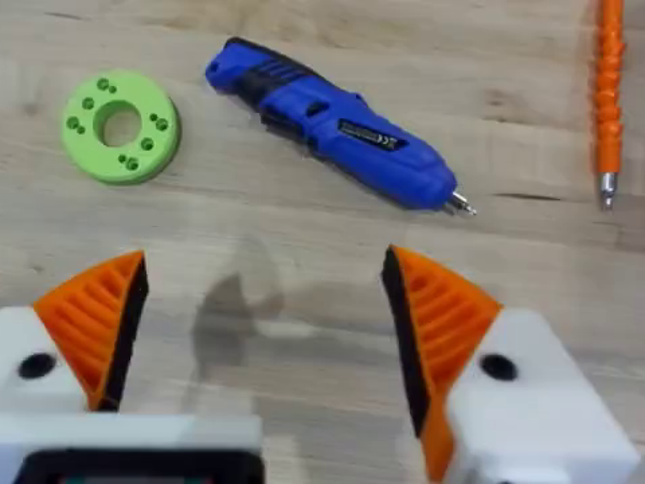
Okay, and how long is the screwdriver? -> 23.1 cm
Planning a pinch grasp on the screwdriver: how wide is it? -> 5.0 cm
